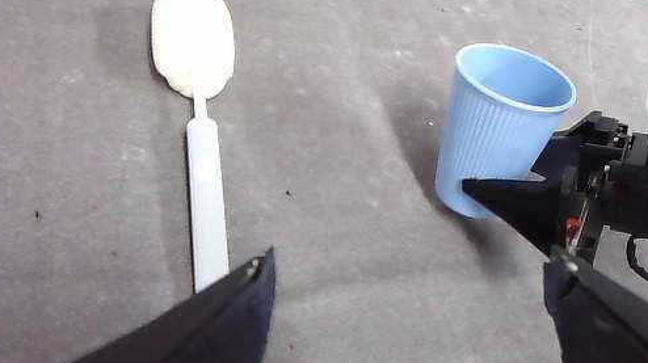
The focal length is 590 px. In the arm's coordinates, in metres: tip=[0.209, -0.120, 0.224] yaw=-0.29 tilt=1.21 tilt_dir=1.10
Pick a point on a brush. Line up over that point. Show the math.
Brush: at (198, 135)
Spot straight below the gripper: below the image
Gap right in the image ≈ -0.062 m
Gap up in the image ≈ 0.205 m
Image right, in the arm's axes = (cos(yaw), sin(yaw)) = (cos(-0.29), sin(-0.29)) = (0.958, -0.286)
Image up, in the arm's axes = (-sin(yaw), cos(yaw)) = (0.286, 0.958)
Move = gap right × image right + gap up × image up = -0.062 × (0.958, -0.286) + 0.205 × (0.286, 0.958) = (-0.001, 0.214) m
New position = tip + move = (0.209, -0.120) + (-0.001, 0.214) = (0.208, 0.094) m
Distance to move = √((-0.001)² + 0.214²) = 0.214 m
Already lined up (within 0.02 m)? 0.214 ≥ 0.02, so no
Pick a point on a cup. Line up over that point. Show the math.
Cup: at (500, 129)
Spot straight below the gripper: below the image
Gap right in the image ≈ 0.113 m
Gap up in the image ≈ 0.209 m
Image right, in the arm's axes = (cos(yaw), sin(yaw)) = (cos(-0.29), sin(-0.29)) = (0.958, -0.286)
Image up, in the arm's axes = (-sin(yaw), cos(yaw)) = (0.286, 0.958)
Move = gap right × image right + gap up × image up = 0.113 × (0.958, -0.286) + 0.209 × (0.286, 0.958) = (0.168, 0.168) m
New position = tip + move = (0.209, -0.120) + (0.168, 0.168) = (0.377, 0.048) m
Distance to move = √(0.168² + 0.168²) = 0.238 m
Already lined up (within 0.02 m)? 0.238 ≥ 0.02, so no
